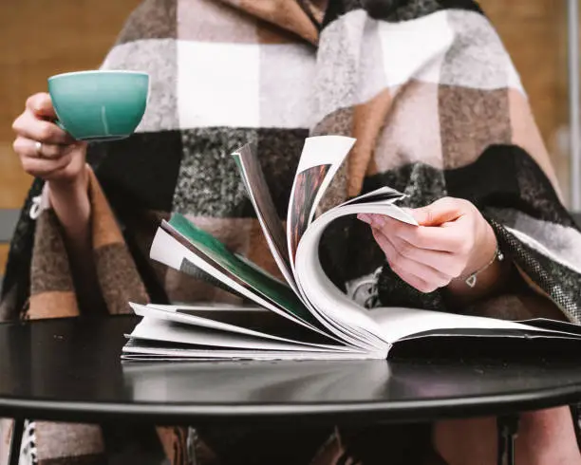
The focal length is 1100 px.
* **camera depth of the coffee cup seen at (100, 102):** 1.1 meters
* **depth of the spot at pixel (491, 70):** 1.4 meters
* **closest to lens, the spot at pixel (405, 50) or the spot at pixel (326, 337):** The spot at pixel (326, 337)
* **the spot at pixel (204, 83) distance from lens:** 1.5 meters
